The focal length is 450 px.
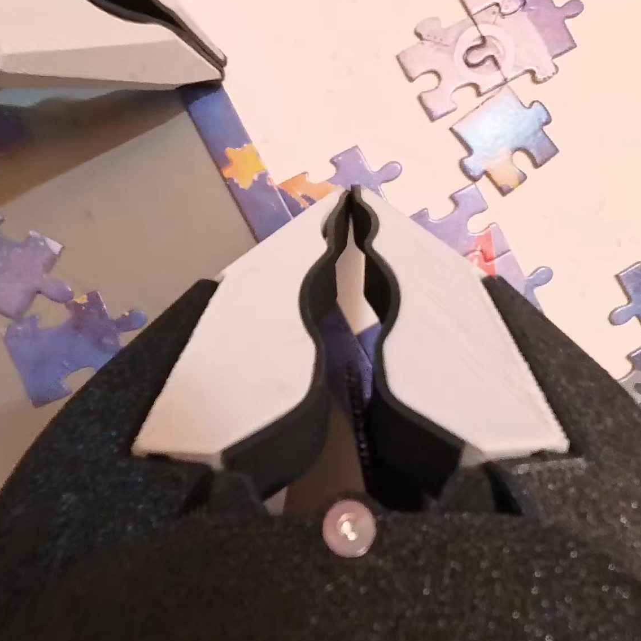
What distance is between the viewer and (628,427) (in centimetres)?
6.7

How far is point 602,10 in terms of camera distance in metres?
0.145

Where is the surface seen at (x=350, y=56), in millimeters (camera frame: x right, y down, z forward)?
(11, -95, 147)

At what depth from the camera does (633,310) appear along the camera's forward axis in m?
0.161

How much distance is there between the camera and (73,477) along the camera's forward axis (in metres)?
0.068

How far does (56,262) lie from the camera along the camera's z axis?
0.155 metres

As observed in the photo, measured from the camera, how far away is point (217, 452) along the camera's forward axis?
2.72 inches

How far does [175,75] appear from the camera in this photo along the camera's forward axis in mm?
129

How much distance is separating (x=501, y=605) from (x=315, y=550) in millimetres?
20

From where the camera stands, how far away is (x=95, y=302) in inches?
6.20

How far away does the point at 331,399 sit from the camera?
0.539 feet

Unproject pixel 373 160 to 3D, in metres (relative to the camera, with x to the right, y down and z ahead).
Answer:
(0.019, -0.058, 0.152)

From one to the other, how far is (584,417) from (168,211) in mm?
134

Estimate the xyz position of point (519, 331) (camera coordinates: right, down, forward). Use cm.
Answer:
(3.6, 0.1, 8.2)
